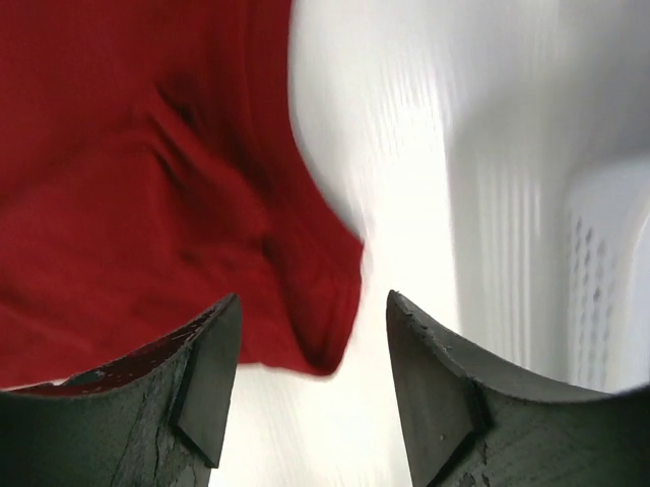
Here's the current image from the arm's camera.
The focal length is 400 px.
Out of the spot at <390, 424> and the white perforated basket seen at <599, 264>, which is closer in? The closer one is the white perforated basket seen at <599, 264>.
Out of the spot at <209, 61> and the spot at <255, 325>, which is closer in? The closer one is the spot at <209, 61>.
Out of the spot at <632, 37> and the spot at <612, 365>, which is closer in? The closer one is the spot at <632, 37>.
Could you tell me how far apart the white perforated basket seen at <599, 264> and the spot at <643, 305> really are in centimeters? Estimated: 4.2 cm.
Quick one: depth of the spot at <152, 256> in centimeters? Depth: 22.1 cm.
